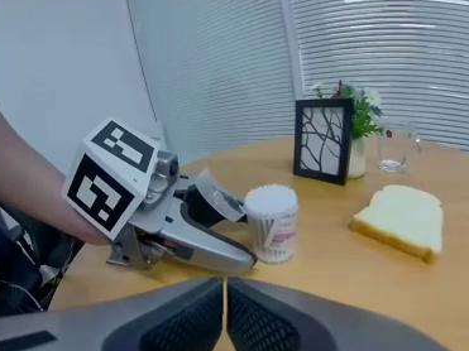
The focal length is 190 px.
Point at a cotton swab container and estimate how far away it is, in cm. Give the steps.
Location: (271, 207)
Opposite edges: (249, 224), (295, 224)
Size in pixels = 295 - 249 = 46 px
Real size ≈ 4.6 cm
Depth = focal length · real size / size in pixels = 190 · 4.6 / 46 = 19.0 cm
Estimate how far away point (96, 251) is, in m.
0.28
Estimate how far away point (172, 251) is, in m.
0.18
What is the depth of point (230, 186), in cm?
40.7
